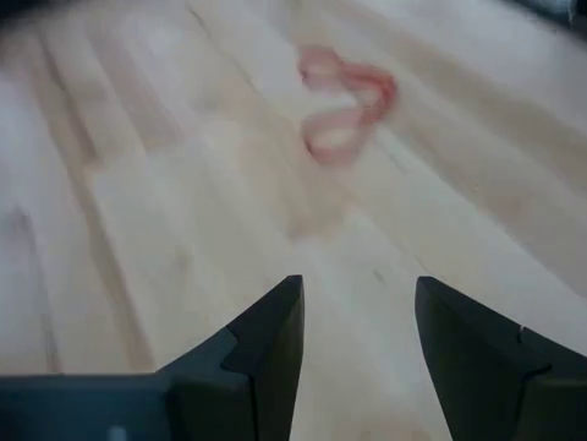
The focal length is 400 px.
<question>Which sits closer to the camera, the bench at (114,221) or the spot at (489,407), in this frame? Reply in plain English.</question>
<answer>The spot at (489,407), by the look of it.</answer>
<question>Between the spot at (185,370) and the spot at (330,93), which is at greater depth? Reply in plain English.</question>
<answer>The spot at (330,93) is further.</answer>
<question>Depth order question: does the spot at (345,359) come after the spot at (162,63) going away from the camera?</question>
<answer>Nope</answer>
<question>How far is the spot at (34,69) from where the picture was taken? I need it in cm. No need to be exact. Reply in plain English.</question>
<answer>38 centimeters.</answer>
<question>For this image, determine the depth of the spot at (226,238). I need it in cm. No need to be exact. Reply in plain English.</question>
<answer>23 centimeters.</answer>
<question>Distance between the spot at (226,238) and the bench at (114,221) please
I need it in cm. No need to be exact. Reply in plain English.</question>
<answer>They're about 8 centimeters apart.</answer>
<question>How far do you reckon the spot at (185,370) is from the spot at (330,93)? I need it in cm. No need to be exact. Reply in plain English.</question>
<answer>Around 24 centimeters.</answer>
